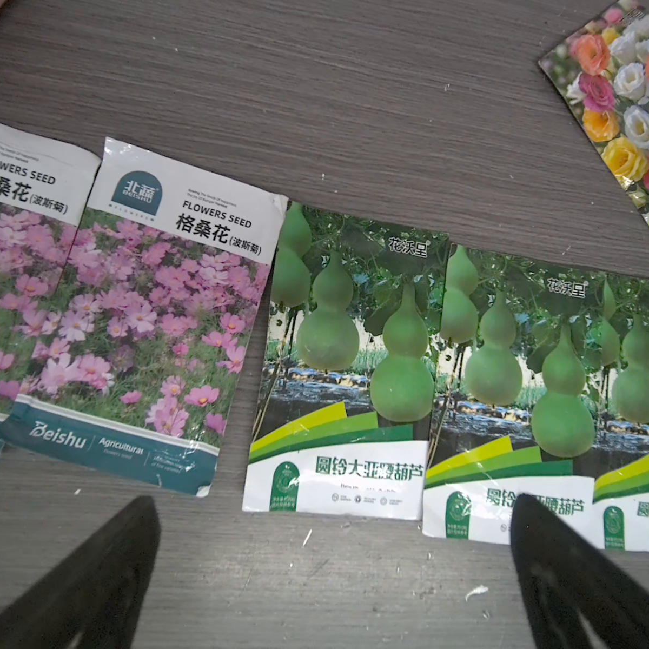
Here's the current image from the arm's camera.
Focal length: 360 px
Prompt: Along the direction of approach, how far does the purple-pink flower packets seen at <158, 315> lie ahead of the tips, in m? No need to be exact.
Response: 0.12 m

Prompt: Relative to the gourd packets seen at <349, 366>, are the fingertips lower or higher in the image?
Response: lower

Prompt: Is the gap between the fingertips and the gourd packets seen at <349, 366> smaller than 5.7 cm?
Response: no

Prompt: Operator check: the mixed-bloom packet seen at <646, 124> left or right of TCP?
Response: right

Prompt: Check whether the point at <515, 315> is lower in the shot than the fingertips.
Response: no

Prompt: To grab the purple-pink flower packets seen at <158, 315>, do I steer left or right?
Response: left

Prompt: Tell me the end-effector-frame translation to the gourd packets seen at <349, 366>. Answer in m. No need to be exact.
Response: 0.01 m right; 0.04 m down; 0.12 m forward

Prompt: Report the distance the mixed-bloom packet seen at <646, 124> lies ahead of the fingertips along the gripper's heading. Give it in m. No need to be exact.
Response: 0.24 m

